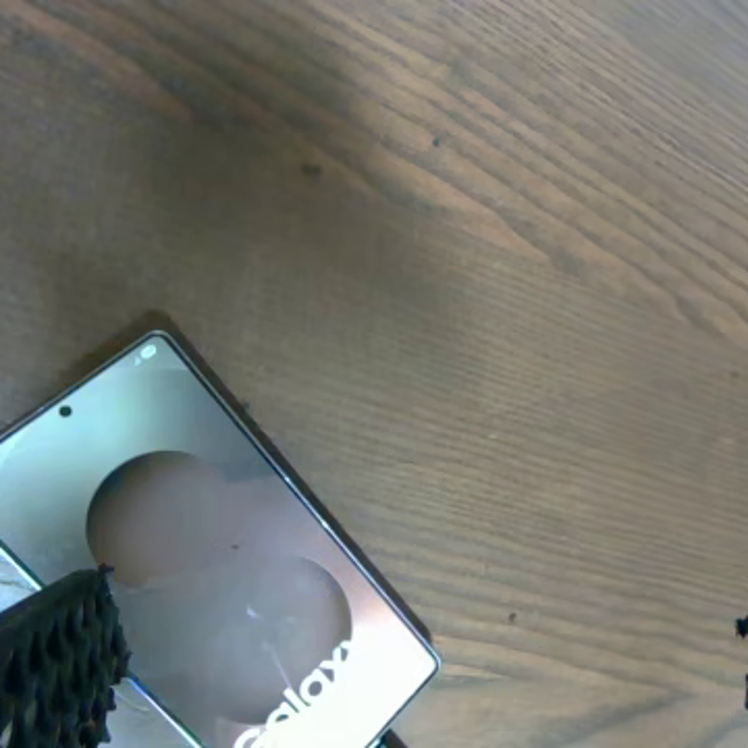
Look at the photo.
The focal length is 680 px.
gripper lateral delta to the phone seen at column 136, row 481:
104mm left
the phone seen at column 136, row 481 offset from the fingertips along pointing direction:
114mm
